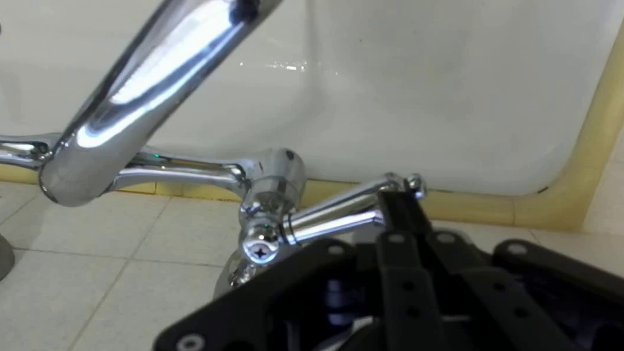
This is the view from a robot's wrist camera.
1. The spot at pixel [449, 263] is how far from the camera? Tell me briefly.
Roughly 115 mm.
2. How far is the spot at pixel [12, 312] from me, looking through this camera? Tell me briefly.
255 mm or so.
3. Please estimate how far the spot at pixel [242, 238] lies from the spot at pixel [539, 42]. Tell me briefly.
Looks like 368 mm.
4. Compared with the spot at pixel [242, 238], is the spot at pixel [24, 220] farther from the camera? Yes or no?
Yes.
